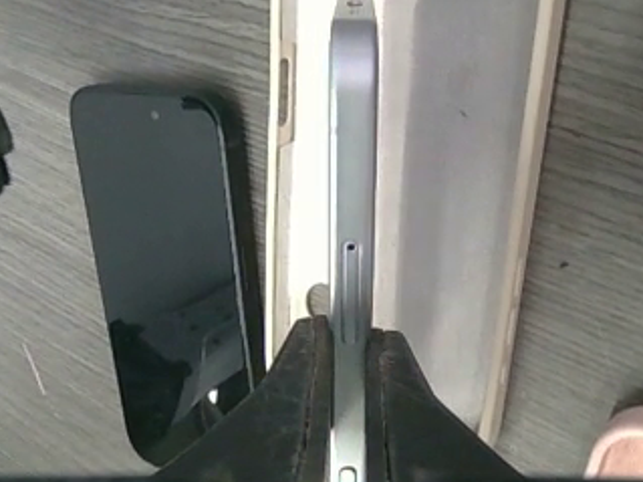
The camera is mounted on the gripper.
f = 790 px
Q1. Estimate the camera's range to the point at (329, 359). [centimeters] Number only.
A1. 12.8

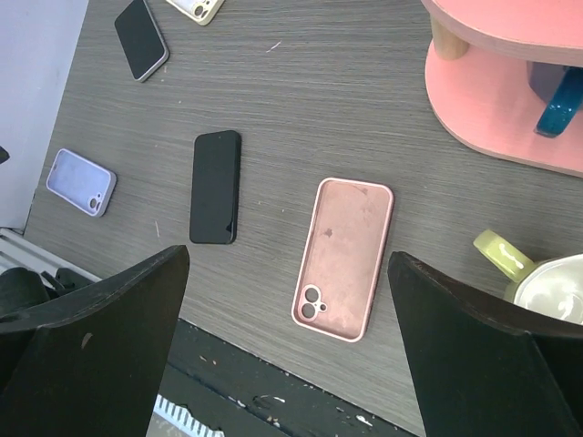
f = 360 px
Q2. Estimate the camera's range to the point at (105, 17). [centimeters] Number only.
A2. 61.5

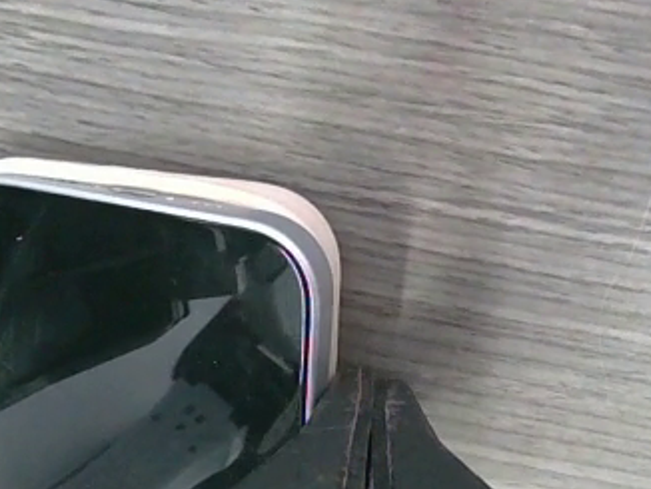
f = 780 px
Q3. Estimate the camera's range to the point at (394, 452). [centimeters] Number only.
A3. 9.9

